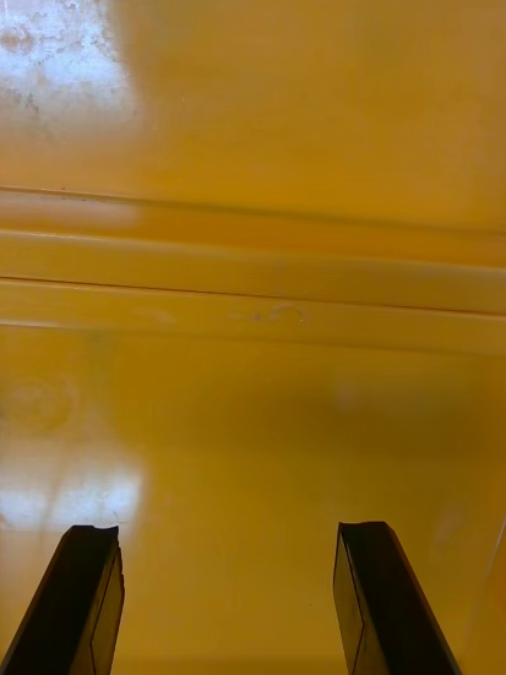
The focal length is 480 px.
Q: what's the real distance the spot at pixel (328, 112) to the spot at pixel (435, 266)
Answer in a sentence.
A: The segment joining the spot at pixel (328, 112) and the spot at pixel (435, 266) has a length of 8.4 cm.
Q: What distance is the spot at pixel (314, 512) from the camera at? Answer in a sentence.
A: The spot at pixel (314, 512) appears at a camera distance of 26.1 cm.
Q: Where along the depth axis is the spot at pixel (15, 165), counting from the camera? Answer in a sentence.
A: From the viewpoint of this photo, the spot at pixel (15, 165) is 18.8 cm away.
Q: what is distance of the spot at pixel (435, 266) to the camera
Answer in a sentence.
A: The camera's distance to the spot at pixel (435, 266) comes out to 15.1 cm.
